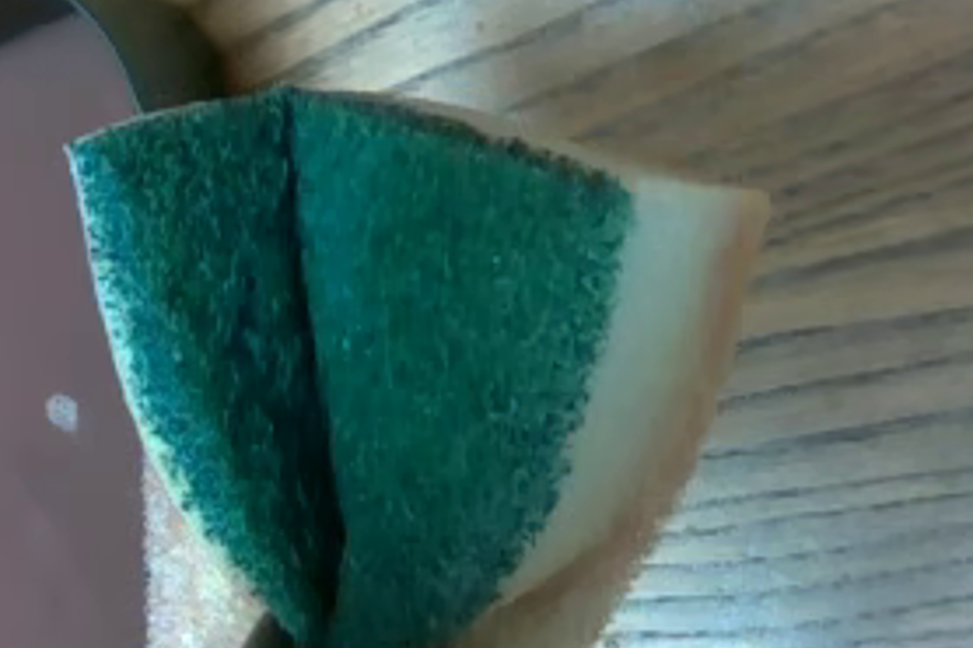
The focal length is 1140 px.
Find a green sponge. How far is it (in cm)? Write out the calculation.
Position in the image: (355, 250)
Edge pixels: (334, 97), (453, 634)
Apparent size = sqrt((453 - 334)^2 + (634 - 97)^2) = 550 px
Actual size ≈ 4.1 cm
Depth = focal length * actual size / apparent size = 1140 * 4.1 / 550 = 8.5 cm
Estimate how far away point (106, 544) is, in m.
0.23
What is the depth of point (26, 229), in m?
0.22
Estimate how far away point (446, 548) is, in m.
0.08
